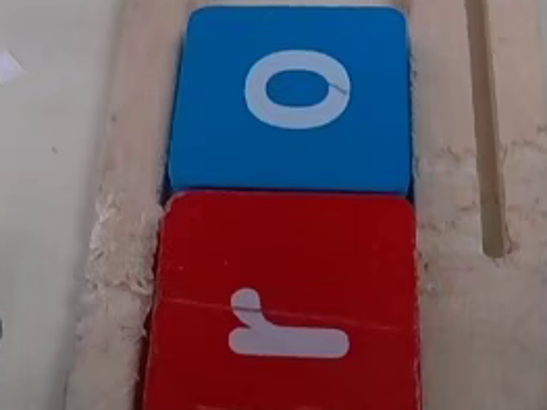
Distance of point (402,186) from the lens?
around 104 millimeters
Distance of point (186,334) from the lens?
around 95 millimeters
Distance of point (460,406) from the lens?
around 94 millimeters
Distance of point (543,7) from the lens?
around 134 millimeters
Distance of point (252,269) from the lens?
around 99 millimeters
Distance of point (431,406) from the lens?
around 94 millimeters
